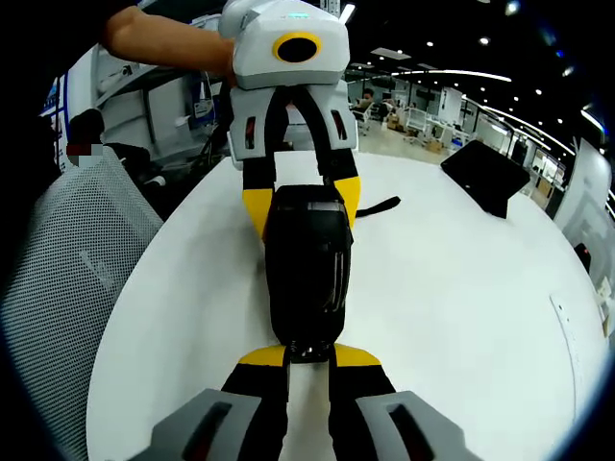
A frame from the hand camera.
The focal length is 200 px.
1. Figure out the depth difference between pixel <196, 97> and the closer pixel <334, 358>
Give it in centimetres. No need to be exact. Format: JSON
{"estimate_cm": 162}
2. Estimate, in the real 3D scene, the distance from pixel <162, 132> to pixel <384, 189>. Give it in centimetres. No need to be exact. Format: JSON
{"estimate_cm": 230}
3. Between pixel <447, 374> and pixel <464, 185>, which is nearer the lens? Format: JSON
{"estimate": "pixel <447, 374>"}
